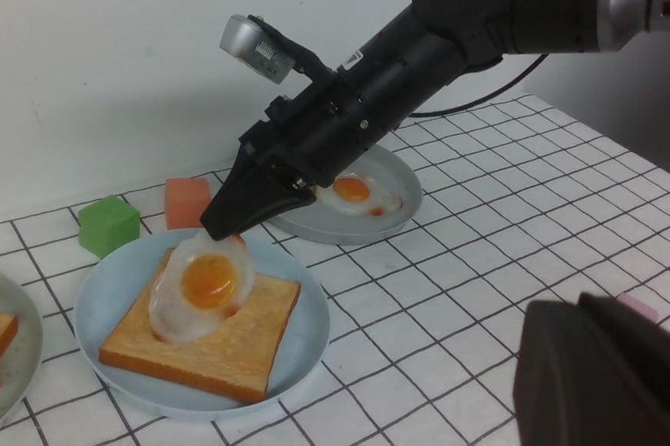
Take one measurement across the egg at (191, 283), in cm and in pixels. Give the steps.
Physical size ≈ 6.1 cm
Endpoints: (165, 267), (237, 311)
Size in pixels = √((237 - 165)² + (311 - 267)²) = 84 px
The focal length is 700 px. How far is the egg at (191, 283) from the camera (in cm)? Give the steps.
Distance = focal length × physical size / size in pixels = 700 × 6.1 / 84 = 50.8 cm
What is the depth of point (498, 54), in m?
0.438
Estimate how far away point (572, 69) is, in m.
1.023
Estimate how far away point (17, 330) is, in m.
0.482
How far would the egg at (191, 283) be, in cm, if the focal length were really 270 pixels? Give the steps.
Distance = focal length × physical size / size in pixels = 270 × 6.1 / 84 = 19.6 cm
